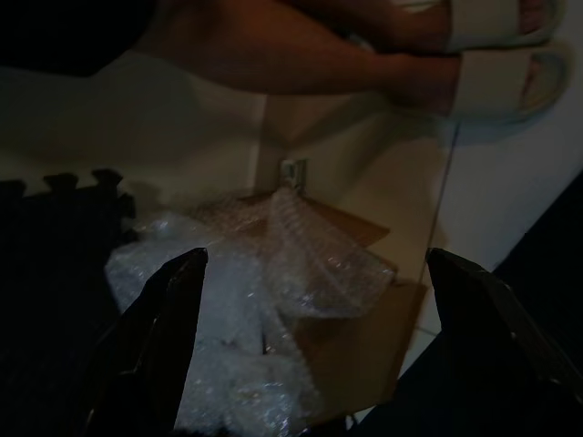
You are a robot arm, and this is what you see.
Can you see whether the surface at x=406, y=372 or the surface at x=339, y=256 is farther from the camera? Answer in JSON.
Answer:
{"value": "surface at x=406, y=372"}
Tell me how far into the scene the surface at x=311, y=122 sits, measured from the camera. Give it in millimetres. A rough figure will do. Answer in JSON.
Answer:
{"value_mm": 803}
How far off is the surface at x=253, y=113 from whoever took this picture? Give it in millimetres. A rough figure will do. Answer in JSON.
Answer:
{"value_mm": 753}
